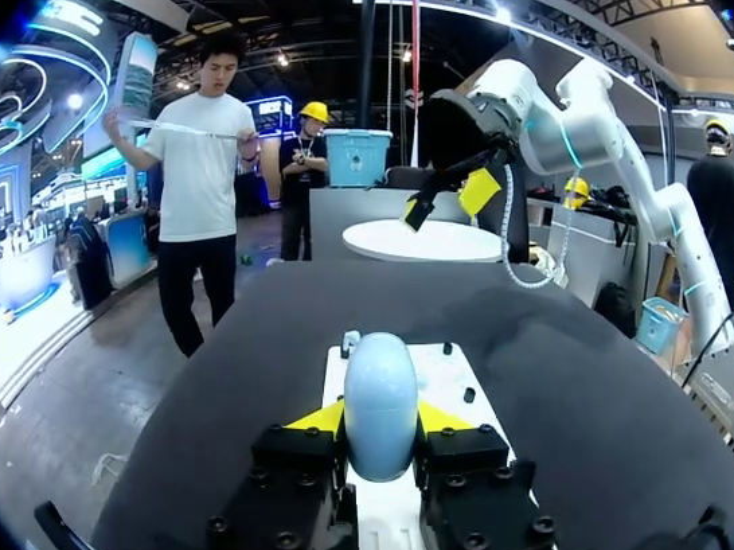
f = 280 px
How far from the camera would you say the spot at (424, 210) is, in metres? -> 0.316 metres
How far from the camera would you say the spot at (374, 439) is, in metres? -> 0.079 metres
How far from the camera would you say the spot at (319, 281) is, in metres? -> 0.550 metres
How far from the camera would you say the spot at (207, 147) is, in metres? -> 0.873 metres
